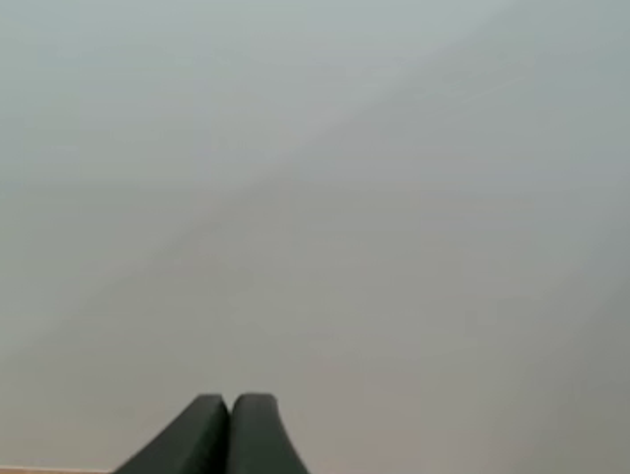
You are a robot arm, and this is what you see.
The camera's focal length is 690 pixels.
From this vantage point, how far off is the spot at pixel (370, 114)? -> 21.3 in.
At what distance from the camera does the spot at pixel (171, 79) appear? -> 20.9 in.
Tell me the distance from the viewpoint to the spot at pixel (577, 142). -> 21.8 in.
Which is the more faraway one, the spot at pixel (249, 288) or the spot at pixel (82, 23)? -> The spot at pixel (249, 288).
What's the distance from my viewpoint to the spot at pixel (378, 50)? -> 20.6 in.
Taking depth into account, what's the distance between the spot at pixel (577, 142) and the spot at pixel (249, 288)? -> 11.7 in.
